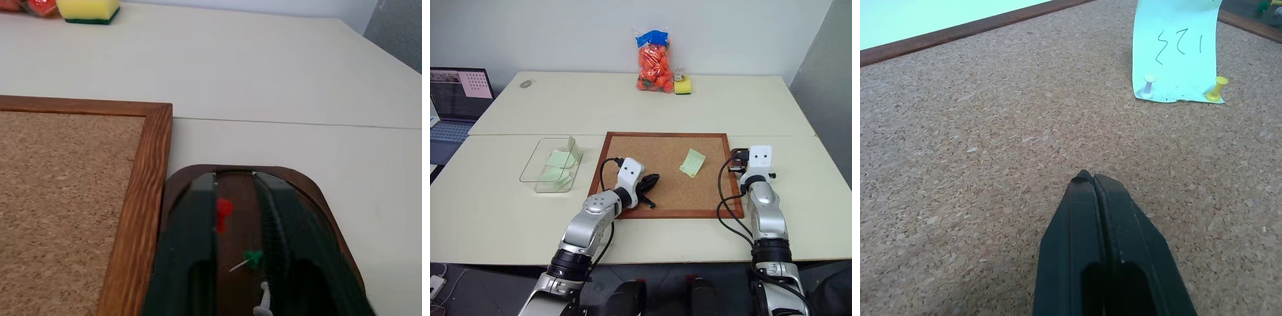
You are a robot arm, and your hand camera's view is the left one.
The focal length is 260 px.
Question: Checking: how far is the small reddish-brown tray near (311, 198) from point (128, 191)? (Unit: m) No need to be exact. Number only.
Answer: 0.10

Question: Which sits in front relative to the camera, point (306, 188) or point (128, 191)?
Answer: point (128, 191)

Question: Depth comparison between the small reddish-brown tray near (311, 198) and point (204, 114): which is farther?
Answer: point (204, 114)

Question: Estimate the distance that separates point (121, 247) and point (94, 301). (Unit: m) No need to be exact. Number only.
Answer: 0.02

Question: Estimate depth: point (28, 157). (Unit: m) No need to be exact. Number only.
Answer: 0.15

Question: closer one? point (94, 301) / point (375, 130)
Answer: point (94, 301)

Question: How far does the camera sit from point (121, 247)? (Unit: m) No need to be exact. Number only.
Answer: 0.11

